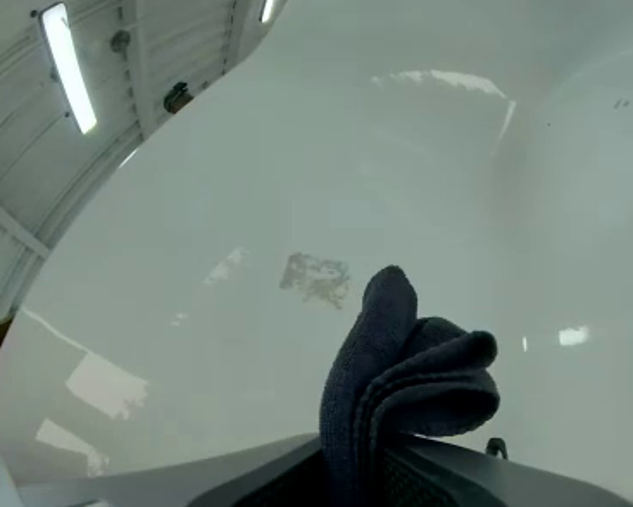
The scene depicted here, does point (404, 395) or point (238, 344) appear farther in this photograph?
point (238, 344)

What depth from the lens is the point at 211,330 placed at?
198 mm

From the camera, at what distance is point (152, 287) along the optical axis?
0.205 meters

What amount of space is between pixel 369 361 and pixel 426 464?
0.039 meters

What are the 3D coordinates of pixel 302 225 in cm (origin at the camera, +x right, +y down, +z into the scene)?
(-1.4, -2.8, 25.8)

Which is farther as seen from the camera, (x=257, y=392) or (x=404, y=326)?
(x=257, y=392)

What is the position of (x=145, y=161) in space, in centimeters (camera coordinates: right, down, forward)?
(-18.9, -10.7, 27.1)

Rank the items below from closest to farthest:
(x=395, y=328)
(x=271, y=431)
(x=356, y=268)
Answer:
1. (x=395, y=328)
2. (x=271, y=431)
3. (x=356, y=268)

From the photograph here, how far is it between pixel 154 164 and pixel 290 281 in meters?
0.201

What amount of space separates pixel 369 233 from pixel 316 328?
11.1 cm

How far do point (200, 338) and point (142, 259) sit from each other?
90mm

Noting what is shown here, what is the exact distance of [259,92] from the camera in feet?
1.205

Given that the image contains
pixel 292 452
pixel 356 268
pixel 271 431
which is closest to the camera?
pixel 292 452

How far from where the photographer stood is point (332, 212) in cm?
26.8

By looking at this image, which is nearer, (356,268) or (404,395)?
(404,395)

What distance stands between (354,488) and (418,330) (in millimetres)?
64

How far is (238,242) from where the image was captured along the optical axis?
0.786 feet

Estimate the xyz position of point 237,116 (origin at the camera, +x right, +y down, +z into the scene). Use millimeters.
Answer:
(-104, -178, 330)

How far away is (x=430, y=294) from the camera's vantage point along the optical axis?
0.231 meters

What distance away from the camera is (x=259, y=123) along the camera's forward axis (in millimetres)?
327

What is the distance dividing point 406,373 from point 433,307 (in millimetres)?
165

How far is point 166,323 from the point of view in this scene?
195mm

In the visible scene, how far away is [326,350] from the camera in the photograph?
0.654 feet
